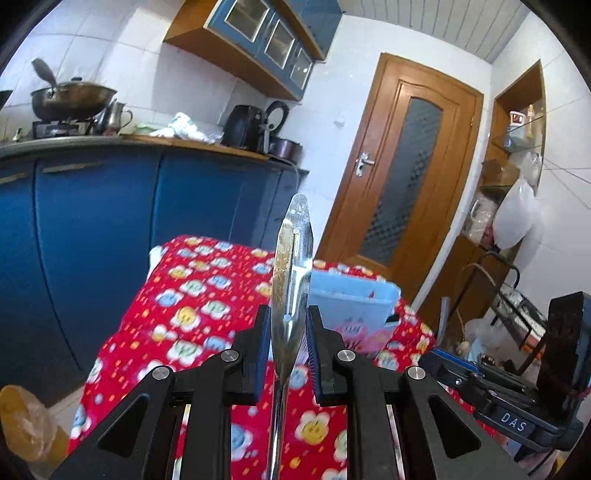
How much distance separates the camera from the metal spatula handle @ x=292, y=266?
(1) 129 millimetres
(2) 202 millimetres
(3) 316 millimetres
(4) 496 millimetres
(1) 129 millimetres
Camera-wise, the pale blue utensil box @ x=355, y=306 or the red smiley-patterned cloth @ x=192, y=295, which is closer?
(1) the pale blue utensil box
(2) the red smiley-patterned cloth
(1) the pale blue utensil box
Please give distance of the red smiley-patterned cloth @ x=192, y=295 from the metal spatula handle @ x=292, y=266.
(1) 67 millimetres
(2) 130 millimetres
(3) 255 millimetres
(3) 255 millimetres
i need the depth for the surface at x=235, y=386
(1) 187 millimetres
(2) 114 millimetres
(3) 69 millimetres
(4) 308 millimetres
(3) 69 millimetres
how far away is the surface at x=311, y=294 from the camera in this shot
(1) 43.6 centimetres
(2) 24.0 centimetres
(2) 24.0 centimetres
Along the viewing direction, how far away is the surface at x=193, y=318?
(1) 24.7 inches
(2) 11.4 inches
(2) 11.4 inches
